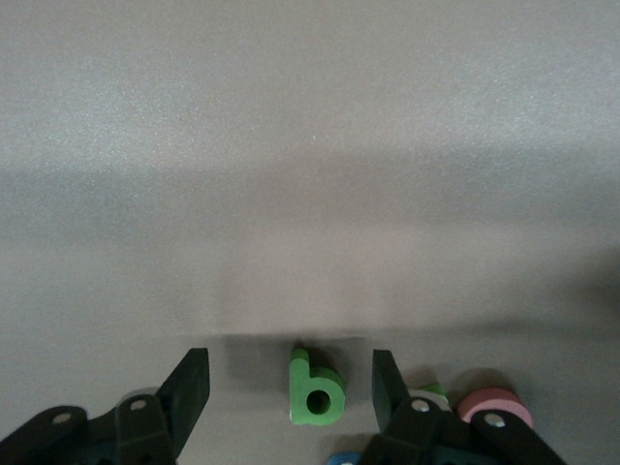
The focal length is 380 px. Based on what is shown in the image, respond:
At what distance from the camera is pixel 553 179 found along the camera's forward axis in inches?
5.85

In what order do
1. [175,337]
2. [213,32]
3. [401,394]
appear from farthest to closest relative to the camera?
[175,337], [213,32], [401,394]

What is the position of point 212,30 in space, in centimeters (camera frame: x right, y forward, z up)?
(-3.8, 14.0, 7.8)

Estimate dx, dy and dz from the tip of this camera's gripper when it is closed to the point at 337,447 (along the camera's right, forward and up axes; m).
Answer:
(0.022, 0.010, -0.036)

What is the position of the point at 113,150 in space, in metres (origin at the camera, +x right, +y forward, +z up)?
(-0.080, 0.150, 0.035)

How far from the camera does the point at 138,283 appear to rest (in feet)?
0.526

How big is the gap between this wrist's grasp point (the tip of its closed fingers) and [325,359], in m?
0.018

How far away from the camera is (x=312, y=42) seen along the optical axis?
14.0 cm

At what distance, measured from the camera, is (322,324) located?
16.2 cm

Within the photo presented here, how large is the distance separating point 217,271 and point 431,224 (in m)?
0.091

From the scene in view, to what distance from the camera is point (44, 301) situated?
0.534 feet

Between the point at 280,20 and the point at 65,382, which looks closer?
the point at 280,20

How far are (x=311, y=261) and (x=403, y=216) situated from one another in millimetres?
42

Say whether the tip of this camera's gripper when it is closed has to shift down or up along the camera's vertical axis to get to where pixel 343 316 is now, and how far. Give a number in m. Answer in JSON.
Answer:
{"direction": "up", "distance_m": 0.028}

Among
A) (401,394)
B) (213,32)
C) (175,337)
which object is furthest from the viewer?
(175,337)

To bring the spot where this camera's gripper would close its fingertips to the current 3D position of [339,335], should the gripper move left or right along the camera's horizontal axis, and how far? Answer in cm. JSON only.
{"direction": "right", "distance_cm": 2.2}

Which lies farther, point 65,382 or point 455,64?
point 65,382

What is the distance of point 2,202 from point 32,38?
6.7cm

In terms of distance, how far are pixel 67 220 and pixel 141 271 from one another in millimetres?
37

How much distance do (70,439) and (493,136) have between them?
17.0 centimetres

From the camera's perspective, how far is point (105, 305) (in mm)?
163

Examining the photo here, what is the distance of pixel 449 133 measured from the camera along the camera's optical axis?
14.6cm

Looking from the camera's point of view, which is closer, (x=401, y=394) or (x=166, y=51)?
(x=401, y=394)

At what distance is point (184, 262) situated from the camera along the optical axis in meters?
0.158

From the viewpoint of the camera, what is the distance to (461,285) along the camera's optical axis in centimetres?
15.8

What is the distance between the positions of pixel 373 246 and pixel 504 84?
7.9 cm

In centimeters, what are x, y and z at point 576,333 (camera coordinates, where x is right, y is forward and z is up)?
(11.4, 16.1, -4.2)
